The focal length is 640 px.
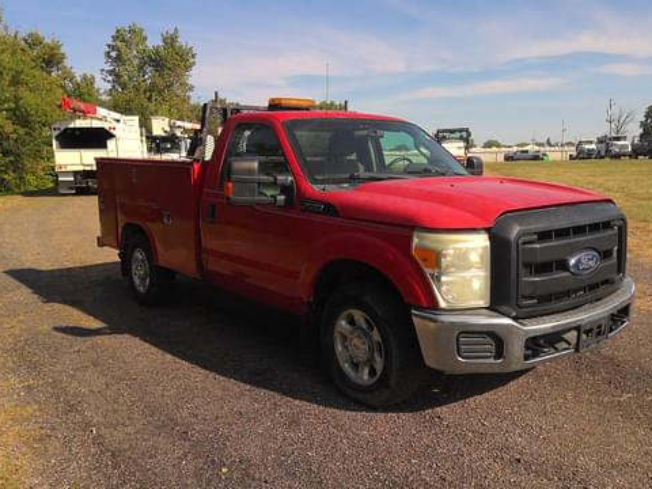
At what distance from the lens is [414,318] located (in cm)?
369

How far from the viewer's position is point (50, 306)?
712cm

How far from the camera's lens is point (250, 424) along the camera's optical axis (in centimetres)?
399

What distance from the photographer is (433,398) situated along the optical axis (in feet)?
14.2

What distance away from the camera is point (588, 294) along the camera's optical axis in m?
4.05

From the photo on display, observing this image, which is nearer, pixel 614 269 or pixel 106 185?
pixel 614 269

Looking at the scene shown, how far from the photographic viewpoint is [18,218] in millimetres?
16619

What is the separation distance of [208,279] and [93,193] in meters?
20.2

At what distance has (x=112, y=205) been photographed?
747 centimetres

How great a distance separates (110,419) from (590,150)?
233 ft

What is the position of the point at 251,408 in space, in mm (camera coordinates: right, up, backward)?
(-490, -1087, -4234)

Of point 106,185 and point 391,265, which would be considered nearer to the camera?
point 391,265

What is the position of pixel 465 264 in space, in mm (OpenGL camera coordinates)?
(792, -112, -3591)

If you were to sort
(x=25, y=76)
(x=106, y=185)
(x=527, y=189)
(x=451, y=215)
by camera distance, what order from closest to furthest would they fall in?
1. (x=451, y=215)
2. (x=527, y=189)
3. (x=106, y=185)
4. (x=25, y=76)

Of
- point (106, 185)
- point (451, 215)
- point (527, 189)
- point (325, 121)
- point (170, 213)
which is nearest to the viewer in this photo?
point (451, 215)

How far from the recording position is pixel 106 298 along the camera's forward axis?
748 cm

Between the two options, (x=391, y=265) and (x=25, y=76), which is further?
(x=25, y=76)

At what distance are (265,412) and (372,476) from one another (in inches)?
41.2

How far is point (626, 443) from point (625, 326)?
972 millimetres

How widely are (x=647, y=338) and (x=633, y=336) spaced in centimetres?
11

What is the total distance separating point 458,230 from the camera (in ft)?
11.7

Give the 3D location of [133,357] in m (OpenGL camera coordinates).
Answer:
(-1.59, -0.94, -5.30)

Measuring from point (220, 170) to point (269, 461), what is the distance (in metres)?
2.76
